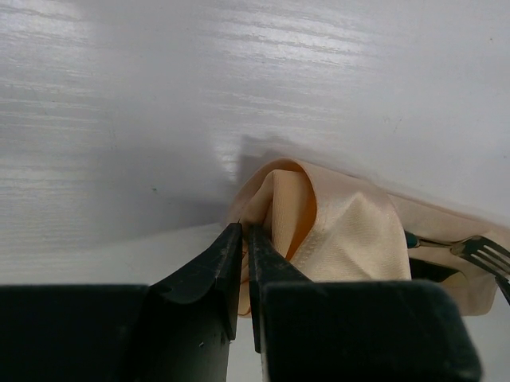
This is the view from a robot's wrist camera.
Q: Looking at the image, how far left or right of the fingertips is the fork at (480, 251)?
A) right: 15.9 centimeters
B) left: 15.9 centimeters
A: A
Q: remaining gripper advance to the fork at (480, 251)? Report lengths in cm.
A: 2.1 centimeters
